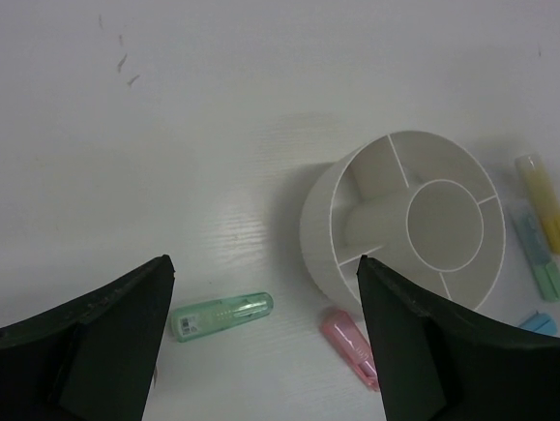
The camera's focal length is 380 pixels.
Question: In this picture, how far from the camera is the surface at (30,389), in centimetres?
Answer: 6.6 centimetres

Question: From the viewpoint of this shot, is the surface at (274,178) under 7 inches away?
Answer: no

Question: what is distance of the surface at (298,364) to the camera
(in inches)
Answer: 13.0 inches

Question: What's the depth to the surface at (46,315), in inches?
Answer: 3.5 inches

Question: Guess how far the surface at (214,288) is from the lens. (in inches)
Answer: 12.6 inches

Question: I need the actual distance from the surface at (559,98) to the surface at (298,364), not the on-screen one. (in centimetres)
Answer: 43.8 centimetres

